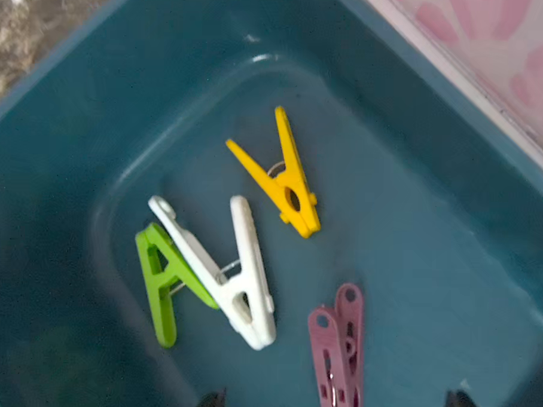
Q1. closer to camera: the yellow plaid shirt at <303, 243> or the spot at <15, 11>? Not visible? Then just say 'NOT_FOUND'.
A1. NOT_FOUND

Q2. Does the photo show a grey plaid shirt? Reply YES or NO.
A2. NO.

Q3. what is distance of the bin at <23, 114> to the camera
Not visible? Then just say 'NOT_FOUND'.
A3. 6.1 inches.

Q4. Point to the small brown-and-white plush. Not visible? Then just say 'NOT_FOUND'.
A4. NOT_FOUND

